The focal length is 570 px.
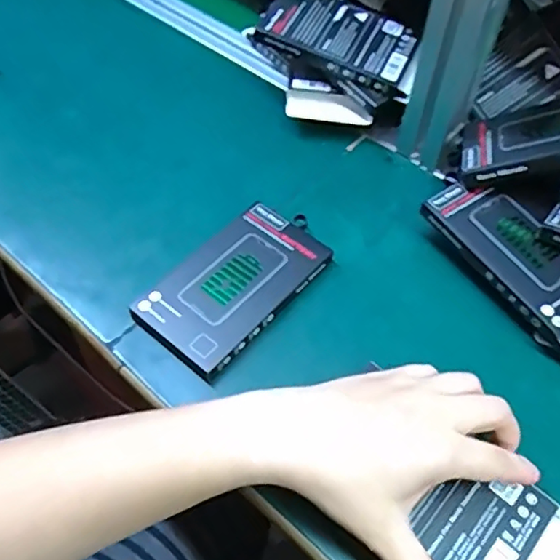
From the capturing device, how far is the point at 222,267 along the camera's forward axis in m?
0.414

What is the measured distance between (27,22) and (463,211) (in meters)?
0.483

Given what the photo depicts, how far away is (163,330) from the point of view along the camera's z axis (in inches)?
15.17

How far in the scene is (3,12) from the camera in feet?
1.954

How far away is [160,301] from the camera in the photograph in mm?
397

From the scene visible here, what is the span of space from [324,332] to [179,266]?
115mm

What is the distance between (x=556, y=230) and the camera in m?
0.399

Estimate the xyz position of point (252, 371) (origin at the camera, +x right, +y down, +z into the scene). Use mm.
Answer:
(-19, 62, 388)

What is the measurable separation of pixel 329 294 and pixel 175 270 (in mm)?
113

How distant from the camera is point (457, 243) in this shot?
1.364 feet

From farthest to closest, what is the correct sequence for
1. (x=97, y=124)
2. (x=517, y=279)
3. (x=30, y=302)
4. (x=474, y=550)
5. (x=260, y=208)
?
1. (x=30, y=302)
2. (x=97, y=124)
3. (x=260, y=208)
4. (x=517, y=279)
5. (x=474, y=550)

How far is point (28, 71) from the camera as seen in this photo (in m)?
0.554

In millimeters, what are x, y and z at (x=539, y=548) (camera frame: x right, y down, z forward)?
(141, 146, 311)

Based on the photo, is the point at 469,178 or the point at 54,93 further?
the point at 54,93

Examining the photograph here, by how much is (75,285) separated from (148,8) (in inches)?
16.00

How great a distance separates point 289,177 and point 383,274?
117 millimetres

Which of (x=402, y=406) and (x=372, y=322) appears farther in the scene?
(x=372, y=322)

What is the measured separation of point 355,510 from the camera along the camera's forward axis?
284mm

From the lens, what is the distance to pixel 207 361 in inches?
14.65

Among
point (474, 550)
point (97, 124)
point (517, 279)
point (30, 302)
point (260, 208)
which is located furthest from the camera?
point (30, 302)

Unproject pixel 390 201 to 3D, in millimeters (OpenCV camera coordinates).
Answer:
(93, -66, 482)

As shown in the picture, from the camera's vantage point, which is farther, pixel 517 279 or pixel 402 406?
pixel 517 279

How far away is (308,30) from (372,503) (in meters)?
0.386
